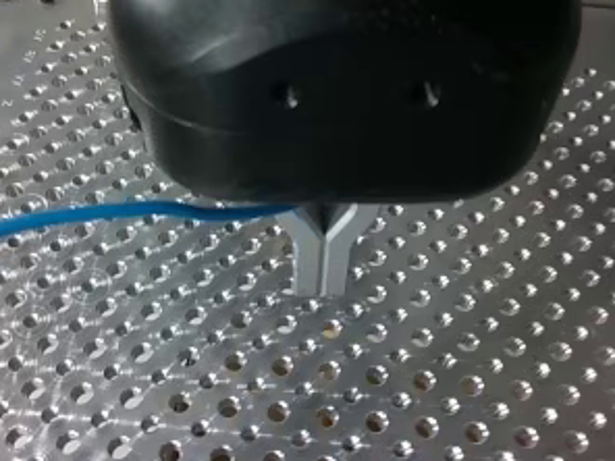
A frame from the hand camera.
(1) The spot at x=483, y=223 — depth?
A) 307 centimeters
B) 68 centimeters
C) 32 centimeters
D) 144 centimeters
Solution: C)
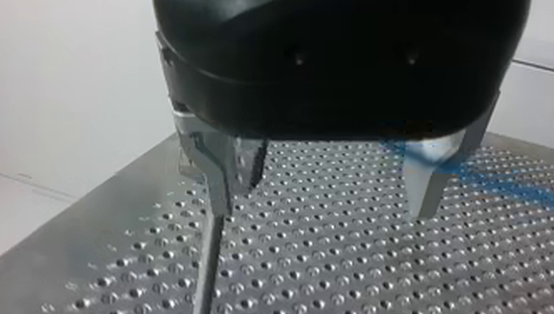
(2) The thin post located at x=202, y=293 — depth?
A) 68 centimeters
B) 40 centimeters
C) 23 centimeters
Solution: C)
